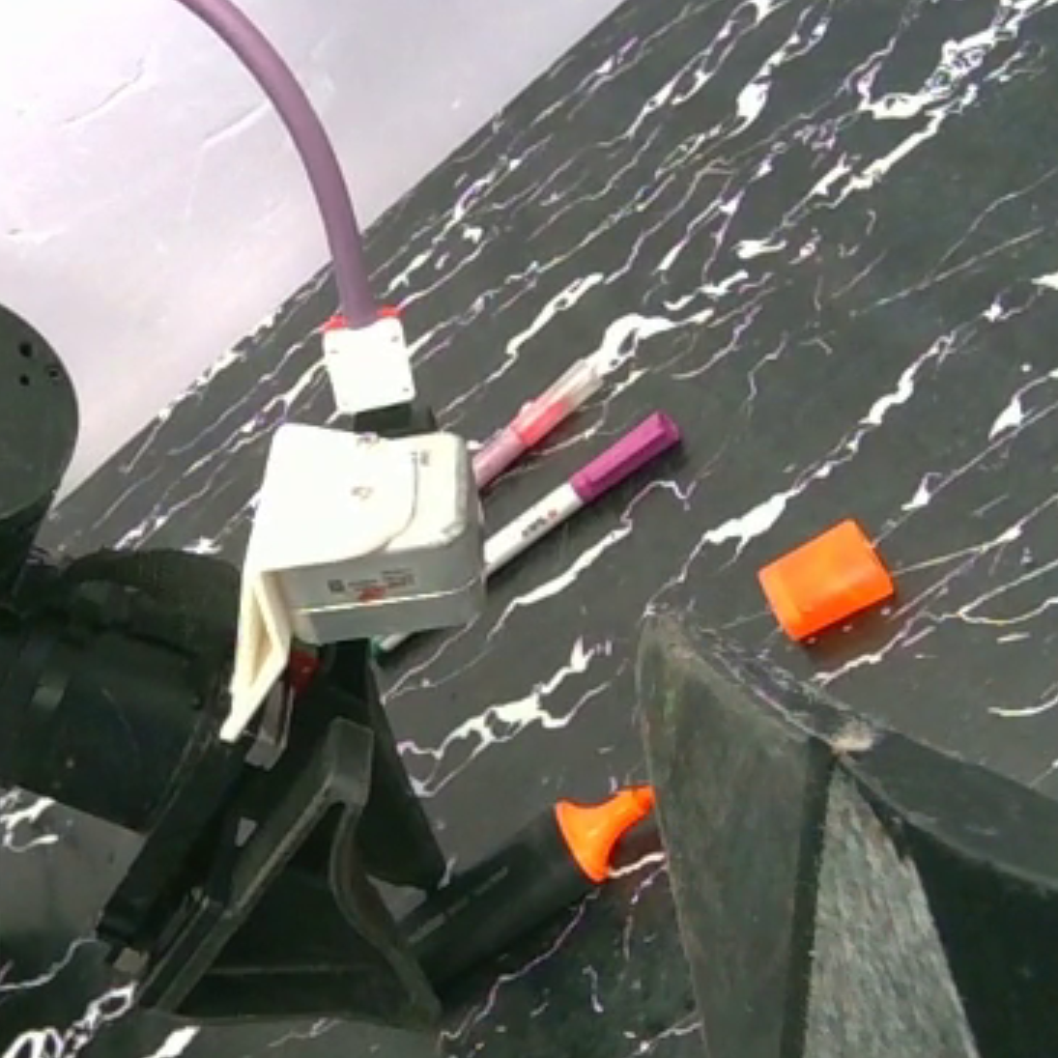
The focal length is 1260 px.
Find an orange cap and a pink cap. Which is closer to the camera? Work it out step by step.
Orange cap: at (824, 581), depth ~ 35.0 cm
Pink cap: at (653, 436), depth ~ 44.1 cm
Depths: 35.0 < 44.1
Closer: orange cap
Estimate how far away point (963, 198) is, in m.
0.426
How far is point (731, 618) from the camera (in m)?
0.379
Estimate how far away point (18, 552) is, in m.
0.249
